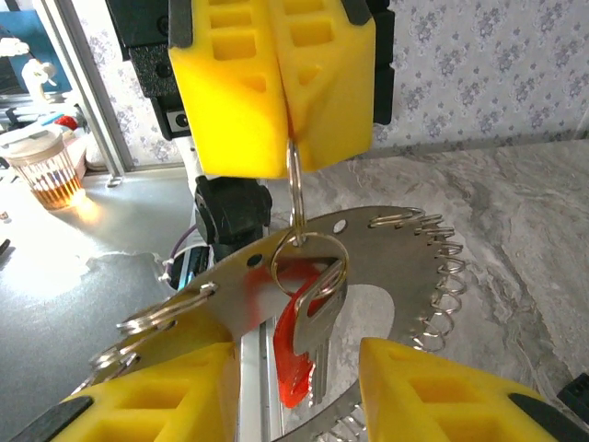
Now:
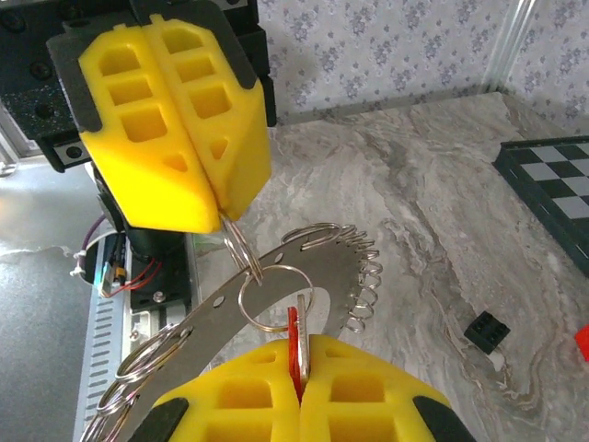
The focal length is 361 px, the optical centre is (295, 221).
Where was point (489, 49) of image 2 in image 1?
[588, 93]
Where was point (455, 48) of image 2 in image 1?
[549, 91]
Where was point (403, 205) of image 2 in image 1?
[487, 248]
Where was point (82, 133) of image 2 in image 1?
moved
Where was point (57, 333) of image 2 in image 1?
hidden
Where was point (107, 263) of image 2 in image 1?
[191, 273]
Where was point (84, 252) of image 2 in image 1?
[172, 260]
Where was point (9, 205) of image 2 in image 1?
[113, 212]
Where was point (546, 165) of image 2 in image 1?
out of view
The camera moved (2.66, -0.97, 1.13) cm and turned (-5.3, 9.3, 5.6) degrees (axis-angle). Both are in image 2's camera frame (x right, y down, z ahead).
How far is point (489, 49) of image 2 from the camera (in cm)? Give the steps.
In image 1: (588, 93)
Lens distortion: small
Corrected for the turn = (588, 93) rotated by (5.3, -9.3, -5.6) degrees = (497, 46)
Parallax in x = 497 − 489 = 8 px, too small to triangulate
Depth ≈ 79.5 cm
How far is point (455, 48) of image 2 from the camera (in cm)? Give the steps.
In image 1: (549, 91)
Lens distortion: small
Corrected for the turn = (549, 91) rotated by (5.3, -9.3, -5.6) degrees = (463, 45)
Parallax in x = 463 − 455 = 8 px, too small to triangulate
Depth ≈ 77.0 cm
